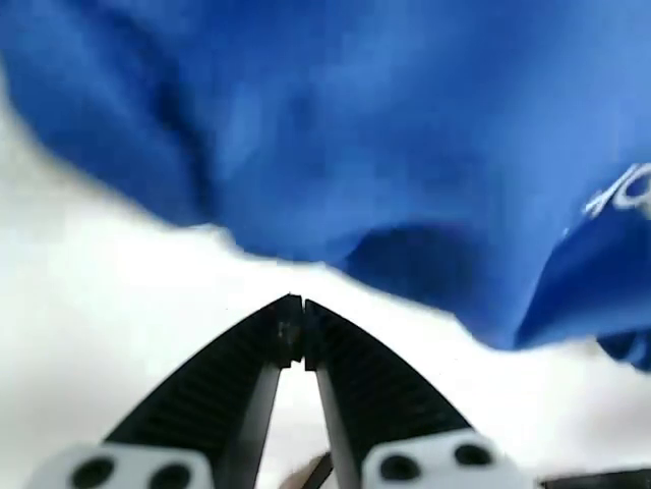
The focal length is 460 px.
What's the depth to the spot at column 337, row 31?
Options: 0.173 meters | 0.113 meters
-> 0.113 meters
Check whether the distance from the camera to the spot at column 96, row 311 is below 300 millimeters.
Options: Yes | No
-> Yes
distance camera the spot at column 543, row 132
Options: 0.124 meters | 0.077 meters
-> 0.124 meters
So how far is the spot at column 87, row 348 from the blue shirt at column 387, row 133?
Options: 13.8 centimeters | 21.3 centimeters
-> 13.8 centimeters
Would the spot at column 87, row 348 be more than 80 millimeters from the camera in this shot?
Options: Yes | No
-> Yes
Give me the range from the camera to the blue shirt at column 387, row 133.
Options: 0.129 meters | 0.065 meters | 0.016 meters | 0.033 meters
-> 0.129 meters
